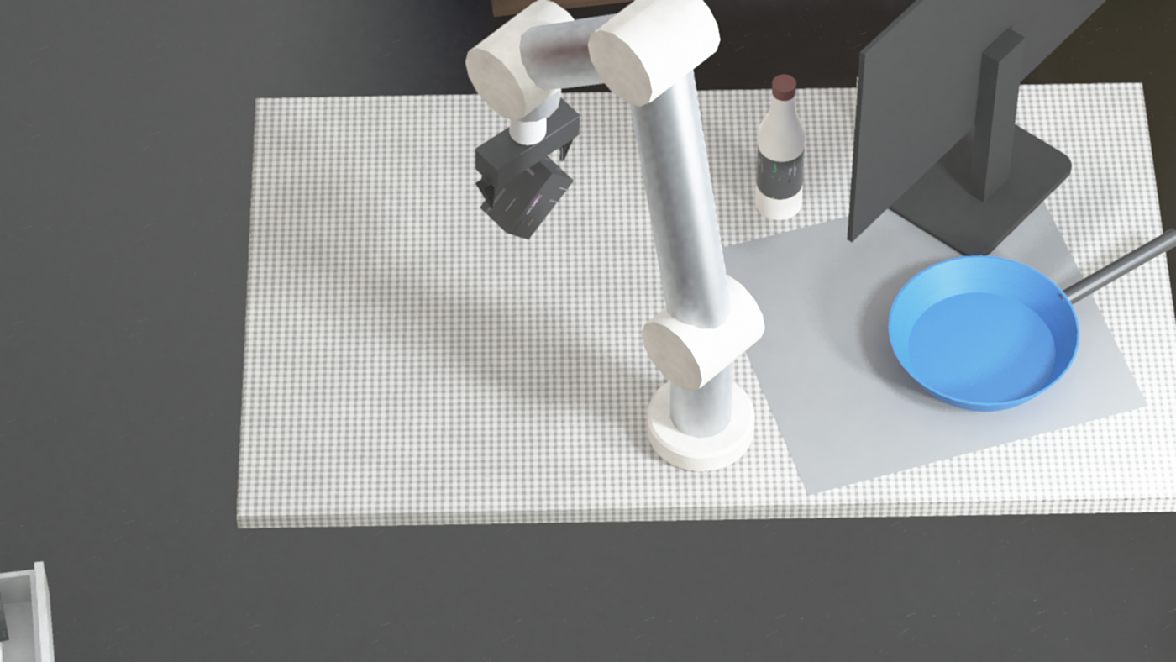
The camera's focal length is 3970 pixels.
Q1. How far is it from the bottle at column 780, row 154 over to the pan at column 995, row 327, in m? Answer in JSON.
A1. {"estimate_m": 0.35}

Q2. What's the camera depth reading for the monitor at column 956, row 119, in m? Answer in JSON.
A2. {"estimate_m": 5.01}

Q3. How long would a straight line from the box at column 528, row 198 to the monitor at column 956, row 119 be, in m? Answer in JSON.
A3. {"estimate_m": 0.56}

